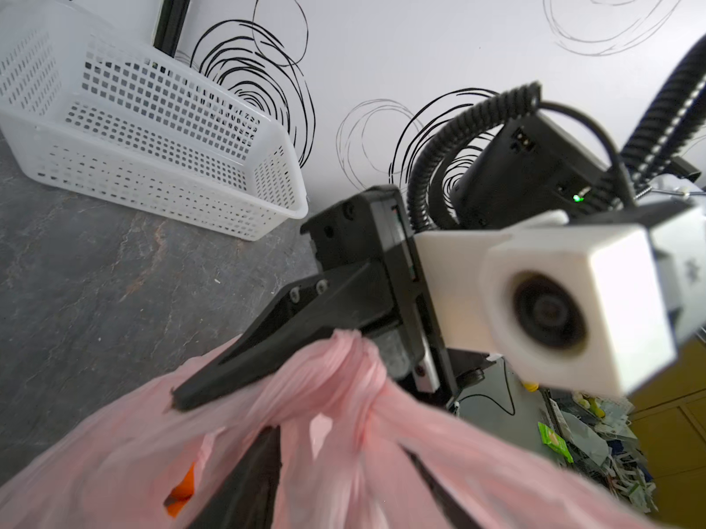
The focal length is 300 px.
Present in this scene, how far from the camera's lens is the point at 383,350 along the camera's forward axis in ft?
0.37

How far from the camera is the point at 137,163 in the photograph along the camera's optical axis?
1.025 ft

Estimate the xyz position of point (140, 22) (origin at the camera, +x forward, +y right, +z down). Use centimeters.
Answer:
(56.9, -40.9, -43.7)

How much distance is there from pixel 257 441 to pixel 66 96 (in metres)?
0.57

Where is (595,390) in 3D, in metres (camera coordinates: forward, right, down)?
(0.066, 0.054, 0.026)

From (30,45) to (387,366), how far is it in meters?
0.51

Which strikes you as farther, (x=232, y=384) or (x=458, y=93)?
(x=458, y=93)

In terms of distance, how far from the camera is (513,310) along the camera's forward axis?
7.9 centimetres

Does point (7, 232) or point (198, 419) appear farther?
point (7, 232)

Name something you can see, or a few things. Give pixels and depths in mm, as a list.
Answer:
- knot (340,366): 95 mm

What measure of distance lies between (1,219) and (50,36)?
0.24m

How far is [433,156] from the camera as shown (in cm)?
13.3

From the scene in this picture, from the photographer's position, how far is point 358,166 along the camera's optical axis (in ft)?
2.26

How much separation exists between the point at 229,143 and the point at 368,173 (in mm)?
301

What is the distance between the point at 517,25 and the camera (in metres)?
0.52

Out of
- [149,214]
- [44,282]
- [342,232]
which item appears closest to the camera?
[342,232]

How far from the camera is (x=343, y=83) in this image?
2.023 feet

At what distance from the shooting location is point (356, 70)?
60.1cm
